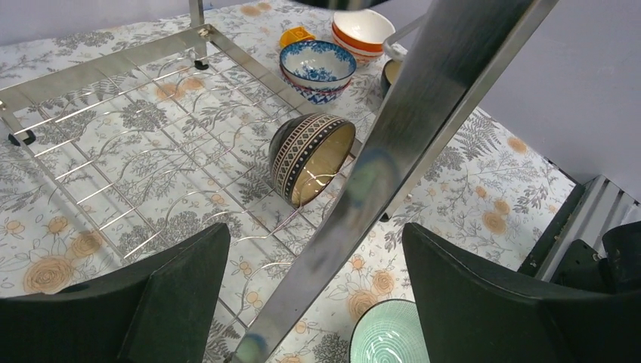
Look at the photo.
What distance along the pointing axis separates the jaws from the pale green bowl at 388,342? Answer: Still 8 mm.
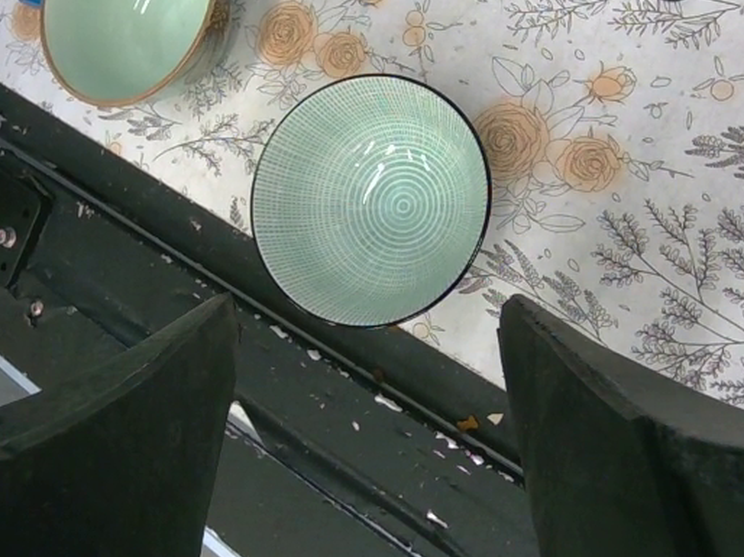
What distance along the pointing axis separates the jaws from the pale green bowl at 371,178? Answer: Still 136 mm.
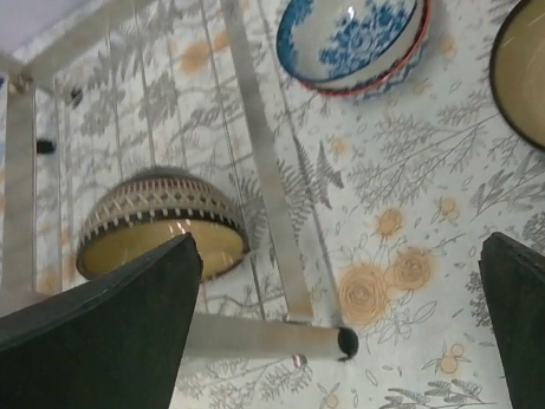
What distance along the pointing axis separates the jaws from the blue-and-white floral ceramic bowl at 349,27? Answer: Still 279 mm.
